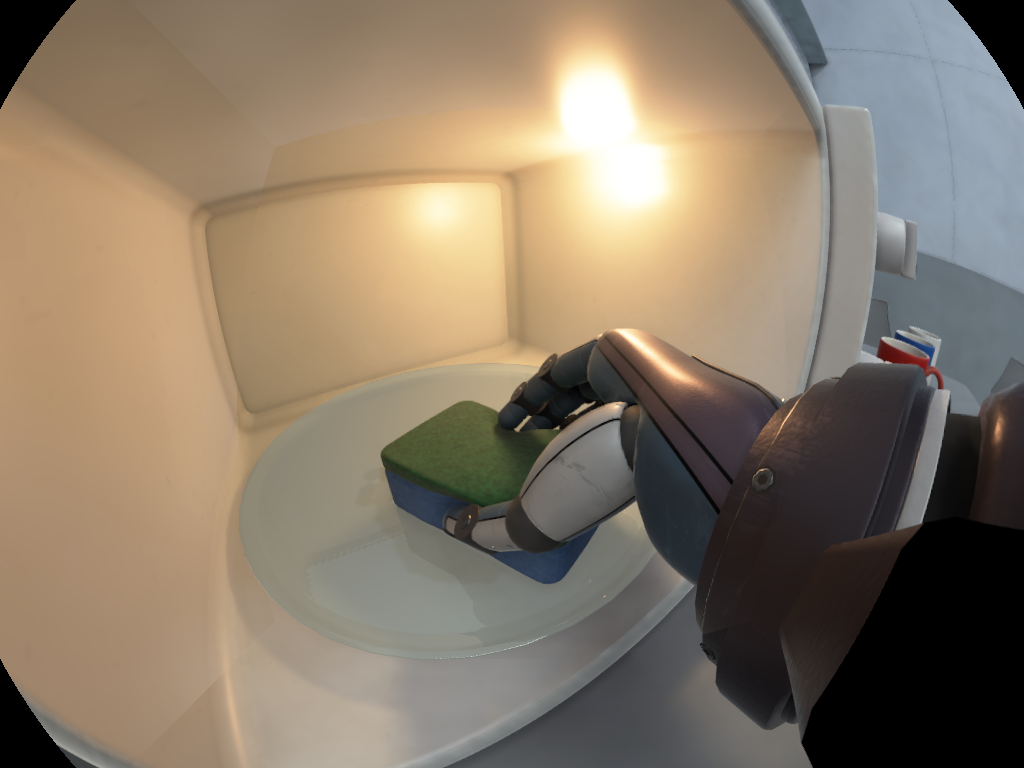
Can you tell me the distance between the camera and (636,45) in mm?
70

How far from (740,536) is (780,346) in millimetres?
184

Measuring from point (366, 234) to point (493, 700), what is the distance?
325 mm

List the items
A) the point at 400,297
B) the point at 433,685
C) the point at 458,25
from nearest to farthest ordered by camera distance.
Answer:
the point at 458,25 < the point at 433,685 < the point at 400,297

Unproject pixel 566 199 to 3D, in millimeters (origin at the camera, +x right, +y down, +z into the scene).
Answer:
(47, -159, 271)

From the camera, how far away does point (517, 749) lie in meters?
0.087

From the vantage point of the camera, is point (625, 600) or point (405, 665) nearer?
point (405, 665)

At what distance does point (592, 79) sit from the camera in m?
0.101

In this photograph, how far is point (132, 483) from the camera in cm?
7.0

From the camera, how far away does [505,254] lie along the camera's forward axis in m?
0.354

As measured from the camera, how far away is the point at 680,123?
0.140 m

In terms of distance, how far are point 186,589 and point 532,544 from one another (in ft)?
0.466

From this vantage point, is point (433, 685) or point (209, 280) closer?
point (433, 685)

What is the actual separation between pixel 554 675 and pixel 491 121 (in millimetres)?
256

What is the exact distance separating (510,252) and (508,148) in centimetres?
13.9

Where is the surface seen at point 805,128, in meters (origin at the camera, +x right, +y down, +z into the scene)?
(0.146, -0.127, 0.096)

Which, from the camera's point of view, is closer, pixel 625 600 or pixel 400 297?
pixel 625 600

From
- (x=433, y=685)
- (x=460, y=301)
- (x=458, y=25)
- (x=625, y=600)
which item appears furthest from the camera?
(x=460, y=301)

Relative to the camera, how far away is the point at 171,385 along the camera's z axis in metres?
0.126

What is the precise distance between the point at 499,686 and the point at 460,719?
19mm

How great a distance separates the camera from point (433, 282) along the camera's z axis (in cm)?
32.2

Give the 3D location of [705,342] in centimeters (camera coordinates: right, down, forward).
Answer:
(12.8, -2.7, 20.7)

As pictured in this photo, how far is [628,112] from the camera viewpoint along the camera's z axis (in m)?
0.136
